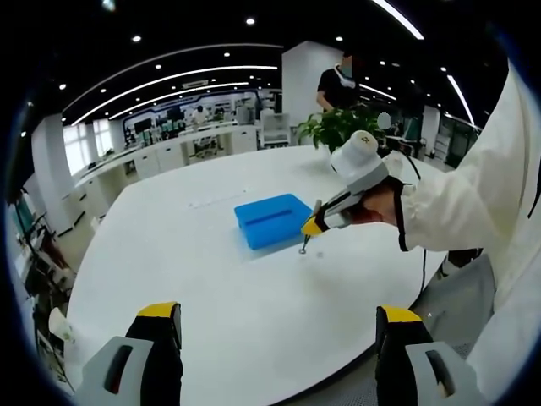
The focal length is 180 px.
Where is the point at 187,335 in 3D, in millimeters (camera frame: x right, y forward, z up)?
(-154, 220, -192)

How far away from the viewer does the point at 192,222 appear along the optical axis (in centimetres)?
47.7

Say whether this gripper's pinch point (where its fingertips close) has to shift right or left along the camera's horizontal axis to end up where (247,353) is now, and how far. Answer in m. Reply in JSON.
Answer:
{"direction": "left", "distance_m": 0.053}

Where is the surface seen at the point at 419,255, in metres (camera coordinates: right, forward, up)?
(0.354, 0.349, -0.091)

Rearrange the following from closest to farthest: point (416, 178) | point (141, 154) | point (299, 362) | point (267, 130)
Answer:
point (299, 362)
point (416, 178)
point (141, 154)
point (267, 130)

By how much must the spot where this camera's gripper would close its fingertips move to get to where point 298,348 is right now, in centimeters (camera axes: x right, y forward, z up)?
(2.3, 10.0, -13.3)

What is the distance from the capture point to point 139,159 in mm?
1844

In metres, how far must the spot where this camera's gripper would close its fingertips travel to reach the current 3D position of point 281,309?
0.183

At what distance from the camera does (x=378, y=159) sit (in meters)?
0.203

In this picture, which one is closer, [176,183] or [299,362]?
[299,362]

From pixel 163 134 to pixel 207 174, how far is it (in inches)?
184.52

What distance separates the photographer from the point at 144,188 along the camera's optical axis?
0.736 meters

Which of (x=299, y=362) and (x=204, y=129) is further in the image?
(x=204, y=129)

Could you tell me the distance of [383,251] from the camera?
0.372m

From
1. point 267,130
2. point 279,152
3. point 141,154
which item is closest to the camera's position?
point 279,152

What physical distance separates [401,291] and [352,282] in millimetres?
111

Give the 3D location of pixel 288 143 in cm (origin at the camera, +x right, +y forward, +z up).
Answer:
(13.1, 274.8, 124.2)

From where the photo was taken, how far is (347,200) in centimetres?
24.3

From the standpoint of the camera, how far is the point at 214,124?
13.045 feet

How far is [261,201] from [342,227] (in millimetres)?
247

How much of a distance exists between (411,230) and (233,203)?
1.626 ft

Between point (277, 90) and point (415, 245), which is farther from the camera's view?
point (277, 90)

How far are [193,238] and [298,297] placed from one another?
30.0 cm

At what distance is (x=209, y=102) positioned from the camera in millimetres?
4108

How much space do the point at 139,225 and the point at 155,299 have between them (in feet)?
1.101

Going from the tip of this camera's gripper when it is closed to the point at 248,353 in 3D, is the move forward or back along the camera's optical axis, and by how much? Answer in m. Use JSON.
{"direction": "forward", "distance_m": 0.092}

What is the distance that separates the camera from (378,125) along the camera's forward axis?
0.592m
